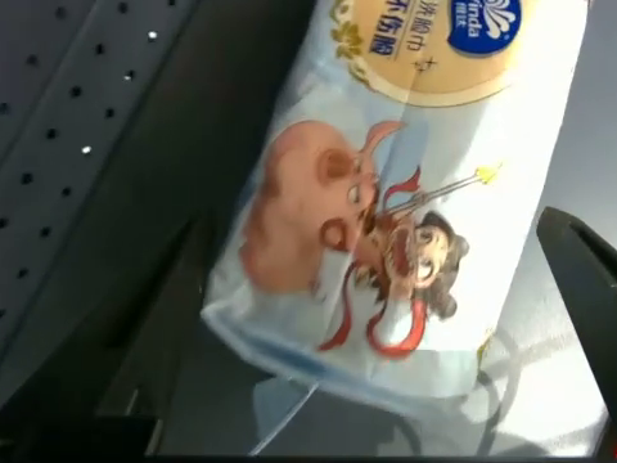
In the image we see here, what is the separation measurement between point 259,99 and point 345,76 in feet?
0.47

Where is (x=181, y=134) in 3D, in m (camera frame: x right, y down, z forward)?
(-0.071, -0.055, 0.249)

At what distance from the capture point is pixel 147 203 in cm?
24.7

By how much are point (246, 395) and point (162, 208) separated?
0.11 metres

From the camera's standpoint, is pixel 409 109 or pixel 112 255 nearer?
pixel 409 109

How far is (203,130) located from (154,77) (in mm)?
42

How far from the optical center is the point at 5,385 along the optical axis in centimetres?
23.9

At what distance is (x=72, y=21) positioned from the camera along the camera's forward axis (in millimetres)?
209

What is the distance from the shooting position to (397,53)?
0.10m

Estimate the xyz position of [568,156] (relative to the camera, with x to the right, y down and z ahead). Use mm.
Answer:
(117, -34, 178)

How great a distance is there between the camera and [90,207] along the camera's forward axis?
24.9 cm

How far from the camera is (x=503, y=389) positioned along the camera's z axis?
17.5 centimetres

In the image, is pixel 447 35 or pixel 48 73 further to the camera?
pixel 48 73

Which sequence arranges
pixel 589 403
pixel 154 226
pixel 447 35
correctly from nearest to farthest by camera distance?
pixel 447 35 → pixel 589 403 → pixel 154 226

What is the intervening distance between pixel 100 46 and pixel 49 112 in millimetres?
42

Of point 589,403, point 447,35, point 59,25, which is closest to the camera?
point 447,35

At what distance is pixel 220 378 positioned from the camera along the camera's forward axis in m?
0.22

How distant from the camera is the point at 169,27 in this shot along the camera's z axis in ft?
0.81

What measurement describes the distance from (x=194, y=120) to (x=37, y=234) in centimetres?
10.1

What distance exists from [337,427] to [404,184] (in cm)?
13.8

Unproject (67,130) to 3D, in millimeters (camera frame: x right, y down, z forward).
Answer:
(-121, -51, 225)

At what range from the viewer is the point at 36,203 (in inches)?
8.90
